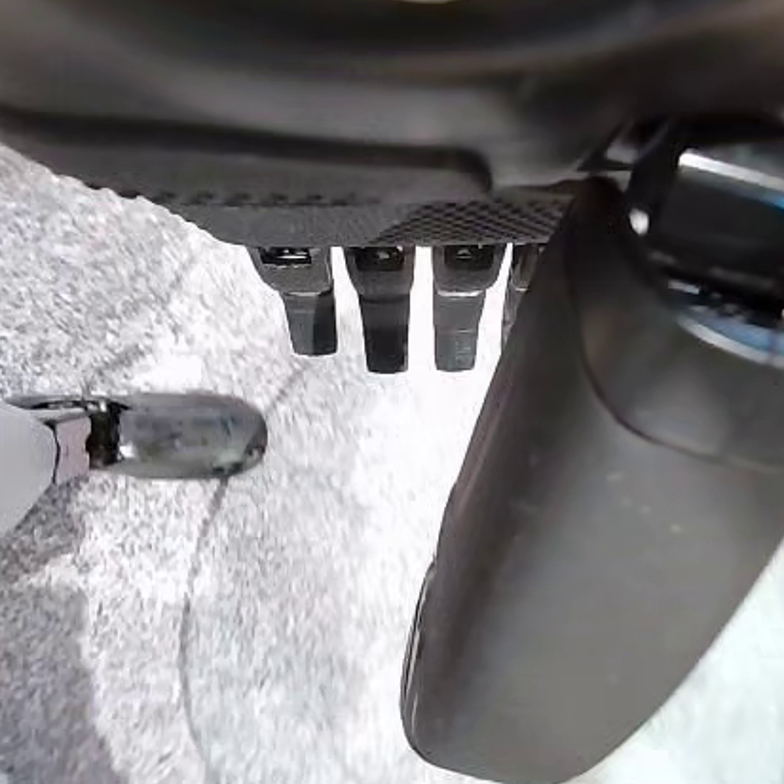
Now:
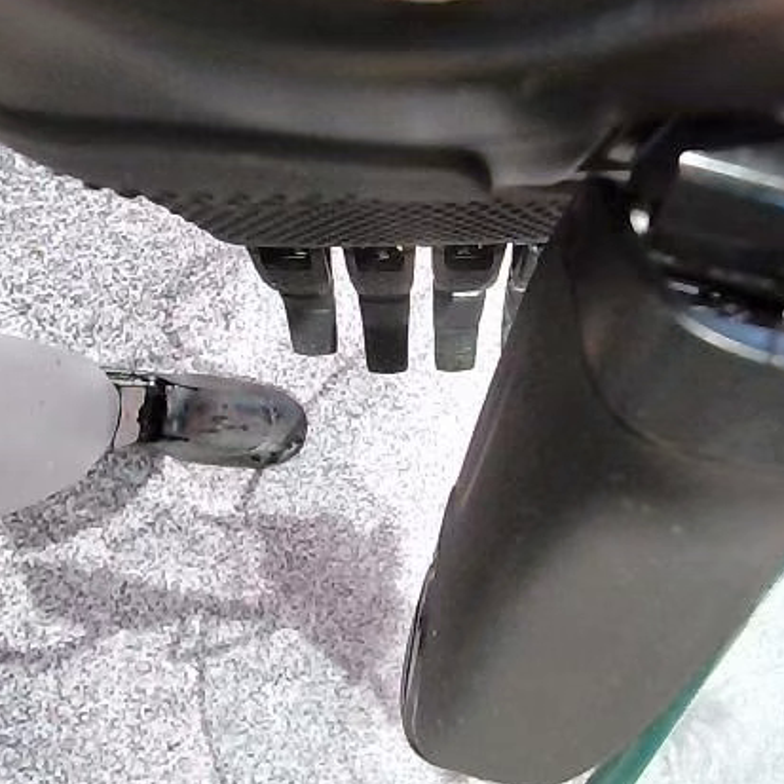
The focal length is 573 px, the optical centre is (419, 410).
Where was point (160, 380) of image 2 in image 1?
[112, 404]
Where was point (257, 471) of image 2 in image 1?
[222, 483]
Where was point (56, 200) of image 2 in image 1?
out of view
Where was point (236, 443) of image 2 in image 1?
[196, 457]
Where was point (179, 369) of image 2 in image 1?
[131, 389]
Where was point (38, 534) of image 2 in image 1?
[10, 565]
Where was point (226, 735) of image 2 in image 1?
[216, 742]
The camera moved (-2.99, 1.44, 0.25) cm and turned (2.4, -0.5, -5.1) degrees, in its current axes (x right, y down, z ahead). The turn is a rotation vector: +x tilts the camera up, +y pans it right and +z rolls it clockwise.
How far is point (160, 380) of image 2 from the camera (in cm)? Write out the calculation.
In image 1: (112, 404)
Lens distortion: small
With the camera's turn undone = (112, 404) rotated by (-2.4, 0.5, 5.1) degrees = (119, 401)
Disparity in x = 119 - 160 = -41 px
Pixels from centre = 119 - 419 = -300 px
Depth = (focal length * move right - pixels from centre * move ahead) / disparity = (573 * (-2.99) - (-300) * 0.25) / (-41) = (-1713.27 - (-75)) / (-41) = -1638.27 / (-41) = 40.0 cm
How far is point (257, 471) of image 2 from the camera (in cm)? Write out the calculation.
In image 1: (222, 483)
Lens distortion: small
With the camera's turn undone = (222, 483) rotated by (-2.4, 0.5, 5.1) degrees = (220, 490)
Disparity in x = 220 - 257 = -37 px
Pixels from centre = 220 - 419 = -199 px
Depth = (focal length * move right - pixels from centre * move ahead) / disparity = (573 * (-2.99) - (-199) * 0.25) / (-37) = (-1713.27 - (-49.75)) / (-37) = -1663.52 / (-37) = 45.0 cm
